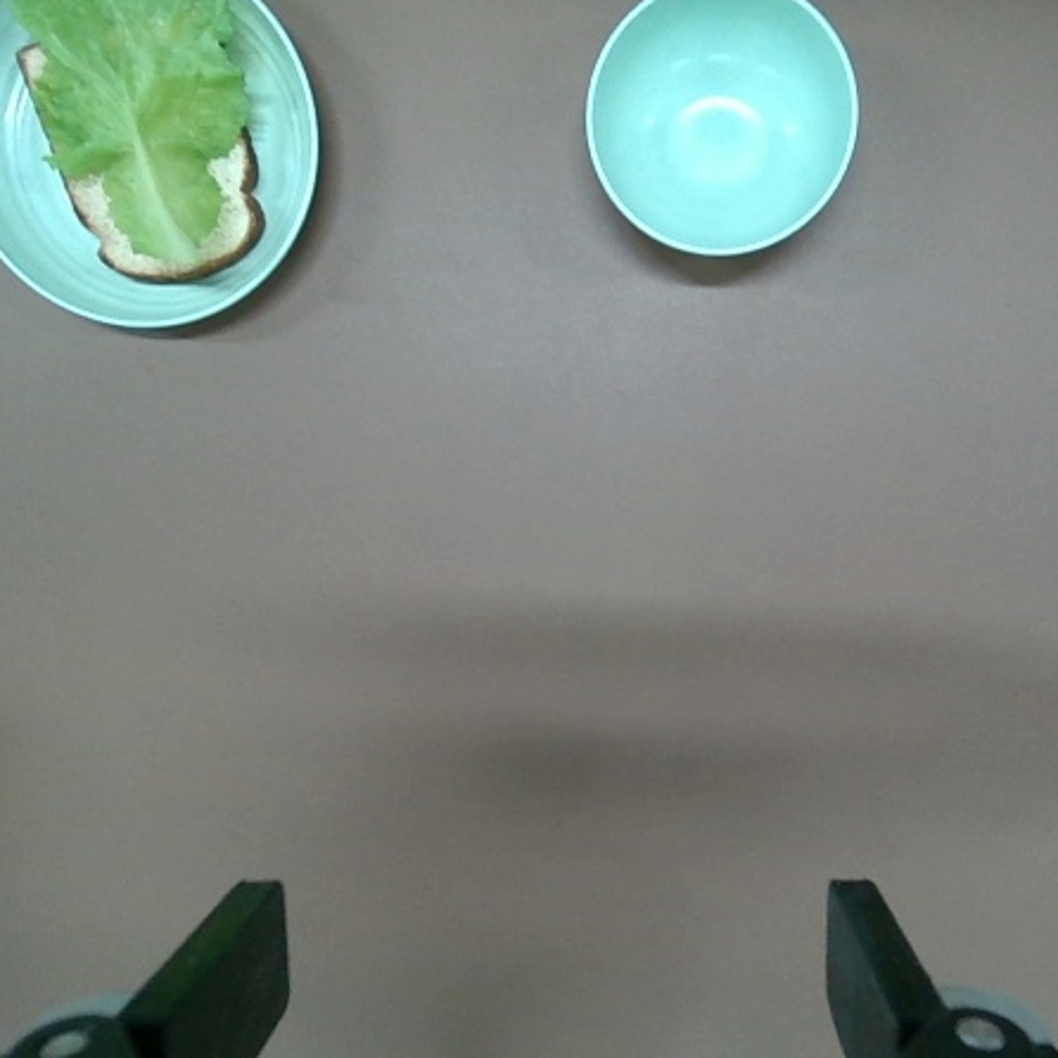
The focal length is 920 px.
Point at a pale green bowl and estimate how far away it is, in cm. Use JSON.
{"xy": [722, 91], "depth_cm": 49.1}
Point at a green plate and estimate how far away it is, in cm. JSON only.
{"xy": [10, 188], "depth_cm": 50.7}
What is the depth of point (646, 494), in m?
0.538
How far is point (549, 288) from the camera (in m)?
0.522
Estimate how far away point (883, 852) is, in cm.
56.8
